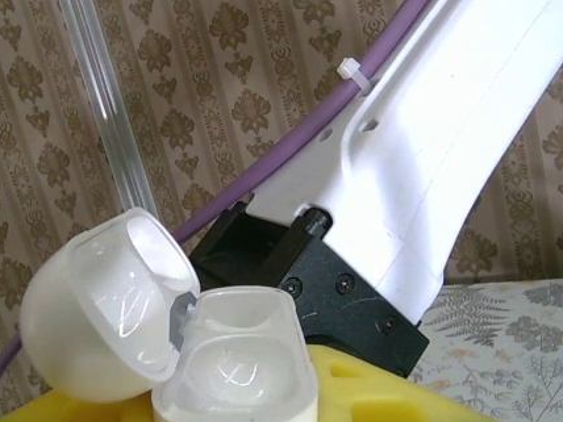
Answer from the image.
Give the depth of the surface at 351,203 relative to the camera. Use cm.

approx. 16.0 cm

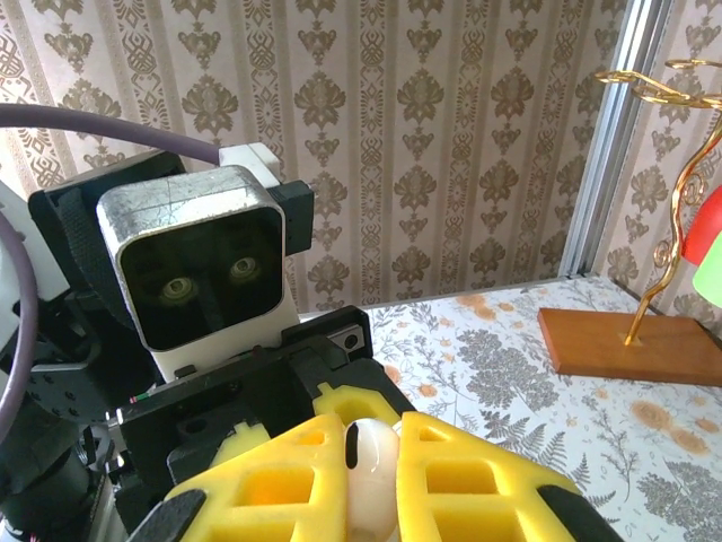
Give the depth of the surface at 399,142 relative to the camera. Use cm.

approx. 64.3 cm

